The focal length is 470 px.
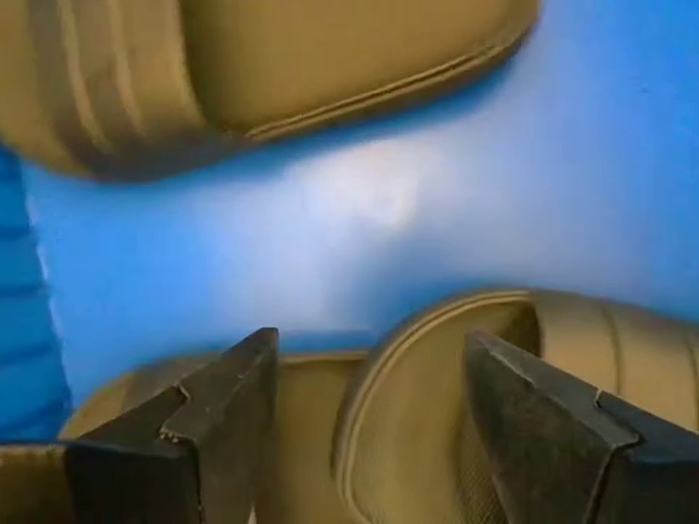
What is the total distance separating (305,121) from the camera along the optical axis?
0.199m

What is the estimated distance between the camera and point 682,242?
218mm

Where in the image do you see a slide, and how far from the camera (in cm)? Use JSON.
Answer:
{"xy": [443, 393], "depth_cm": 17.7}

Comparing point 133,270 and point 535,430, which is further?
point 133,270

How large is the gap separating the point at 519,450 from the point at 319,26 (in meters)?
0.175

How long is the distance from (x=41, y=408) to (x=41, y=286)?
2.54 inches

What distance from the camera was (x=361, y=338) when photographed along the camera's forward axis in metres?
0.233

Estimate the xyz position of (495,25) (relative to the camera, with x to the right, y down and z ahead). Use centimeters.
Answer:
(5.7, -9.2, 18.6)

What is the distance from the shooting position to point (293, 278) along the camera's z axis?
0.778ft

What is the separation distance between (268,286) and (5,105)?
0.487 feet

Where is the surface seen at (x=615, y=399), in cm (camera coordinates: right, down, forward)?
(3.9, 2.0, 7.1)

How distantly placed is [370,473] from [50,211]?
21.3 centimetres

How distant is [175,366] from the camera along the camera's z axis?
229 millimetres

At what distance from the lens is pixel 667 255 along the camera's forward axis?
218 mm

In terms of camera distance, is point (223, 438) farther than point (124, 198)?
No

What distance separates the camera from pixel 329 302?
0.235m

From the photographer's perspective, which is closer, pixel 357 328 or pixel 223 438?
pixel 223 438

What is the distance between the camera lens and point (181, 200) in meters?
0.241
